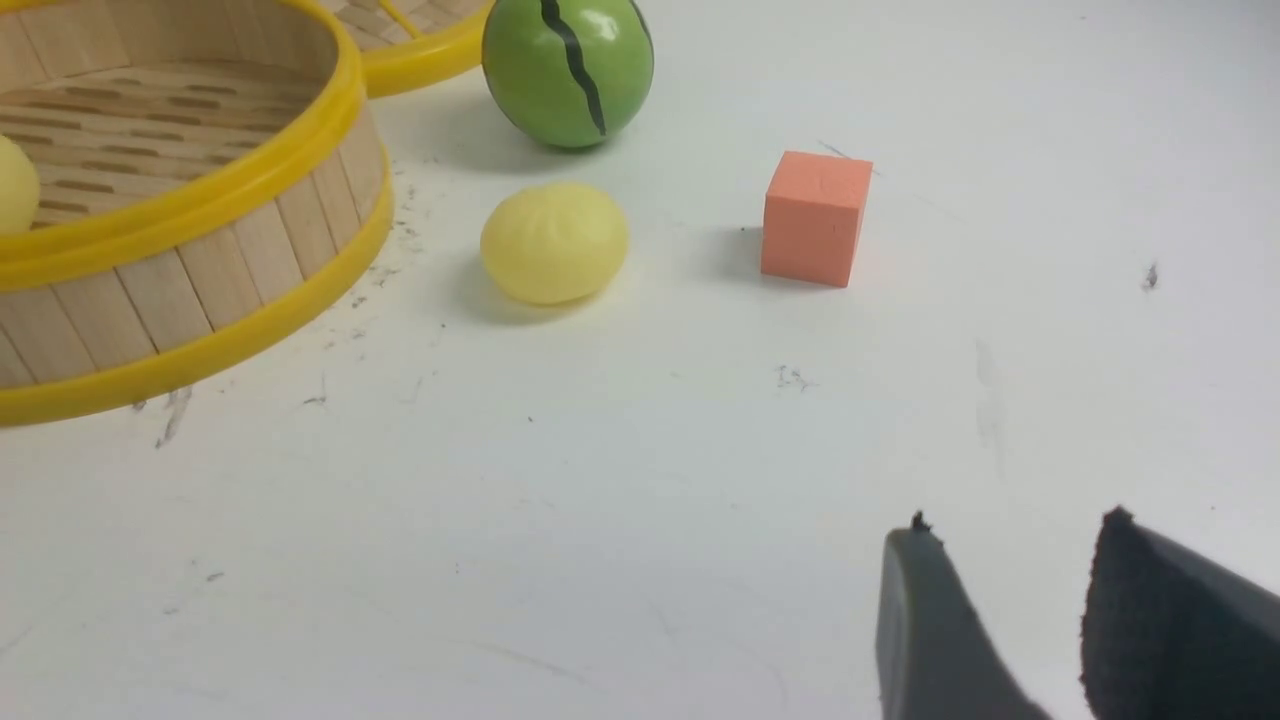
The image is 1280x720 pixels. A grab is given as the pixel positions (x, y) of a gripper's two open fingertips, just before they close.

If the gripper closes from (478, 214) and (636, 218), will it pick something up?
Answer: No

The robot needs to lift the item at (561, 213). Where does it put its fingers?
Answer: [[457, 304], [651, 230]]

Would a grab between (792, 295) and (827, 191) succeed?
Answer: Yes

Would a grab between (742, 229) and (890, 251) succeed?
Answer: Yes

